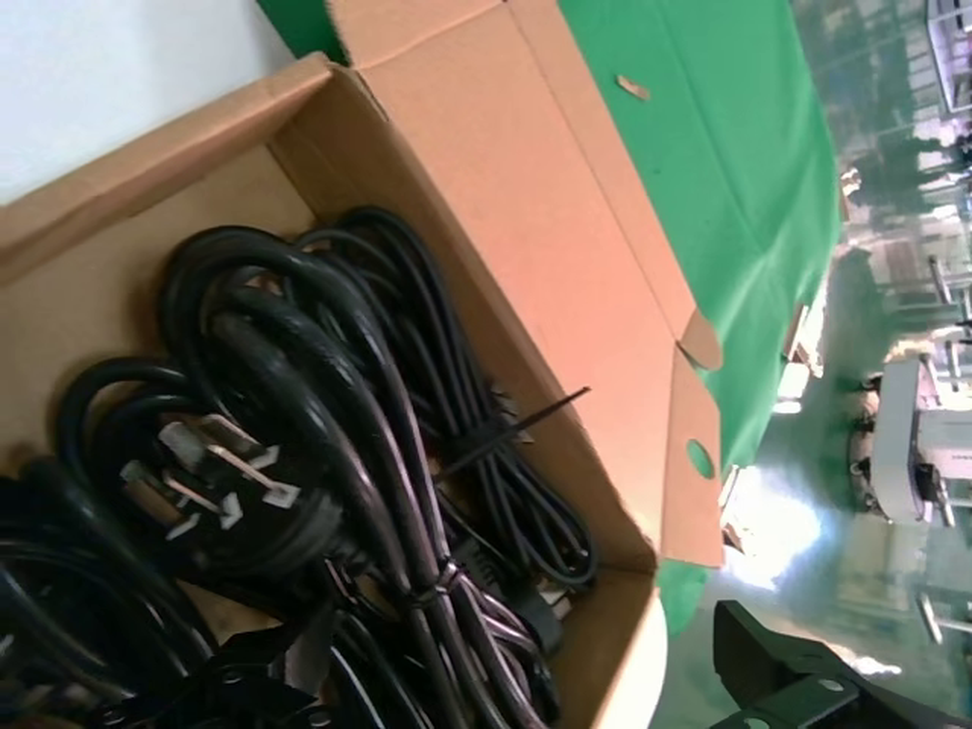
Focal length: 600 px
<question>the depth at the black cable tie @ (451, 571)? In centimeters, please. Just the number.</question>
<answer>16.8</answer>
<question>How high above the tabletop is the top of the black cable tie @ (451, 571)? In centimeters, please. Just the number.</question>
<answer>7.0</answer>
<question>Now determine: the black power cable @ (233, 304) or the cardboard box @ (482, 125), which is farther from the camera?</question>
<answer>cardboard box</answer>
